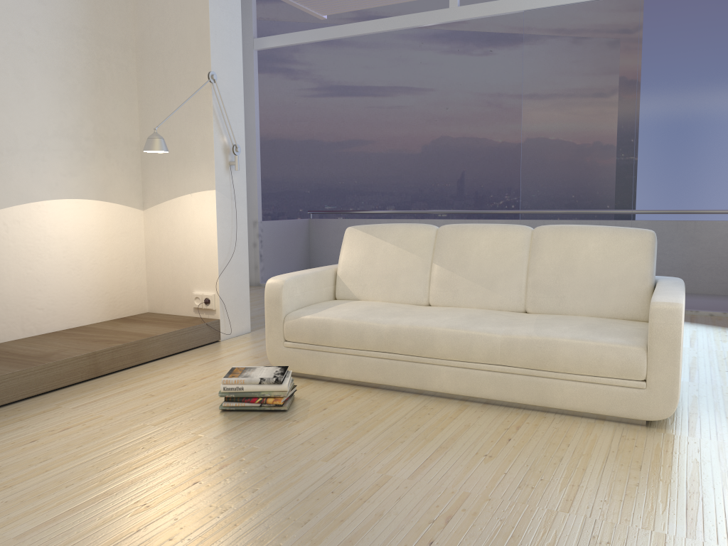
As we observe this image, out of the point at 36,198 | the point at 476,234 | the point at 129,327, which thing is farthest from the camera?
the point at 129,327

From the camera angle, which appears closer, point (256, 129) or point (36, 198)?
point (36, 198)

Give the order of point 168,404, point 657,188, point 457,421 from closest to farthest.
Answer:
point 457,421 → point 168,404 → point 657,188

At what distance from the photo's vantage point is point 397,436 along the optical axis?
2682 mm

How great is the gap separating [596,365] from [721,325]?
2777mm

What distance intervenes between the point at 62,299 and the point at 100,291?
0.31m

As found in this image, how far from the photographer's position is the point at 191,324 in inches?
172

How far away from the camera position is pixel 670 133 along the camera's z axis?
540cm

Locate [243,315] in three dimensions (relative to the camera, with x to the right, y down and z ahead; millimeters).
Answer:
(-914, 321, 4782)

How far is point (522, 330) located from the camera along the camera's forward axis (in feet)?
9.96

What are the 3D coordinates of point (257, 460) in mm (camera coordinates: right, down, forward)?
(-416, 729, 2452)

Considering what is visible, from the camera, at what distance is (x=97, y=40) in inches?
171

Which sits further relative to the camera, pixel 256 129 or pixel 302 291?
pixel 256 129

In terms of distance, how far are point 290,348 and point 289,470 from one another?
4.22 ft

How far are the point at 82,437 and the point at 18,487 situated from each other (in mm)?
475

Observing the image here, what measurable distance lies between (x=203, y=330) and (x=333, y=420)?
1812 mm

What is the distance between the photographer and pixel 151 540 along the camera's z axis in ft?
6.15

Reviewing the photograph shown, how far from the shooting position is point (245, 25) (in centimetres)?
725

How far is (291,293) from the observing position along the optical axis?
144 inches

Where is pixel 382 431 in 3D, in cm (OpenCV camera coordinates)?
(8, 69, 275)

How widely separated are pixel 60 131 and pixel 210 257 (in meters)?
1.27

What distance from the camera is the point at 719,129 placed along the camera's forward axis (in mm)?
5234

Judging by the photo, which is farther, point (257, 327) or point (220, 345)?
point (257, 327)
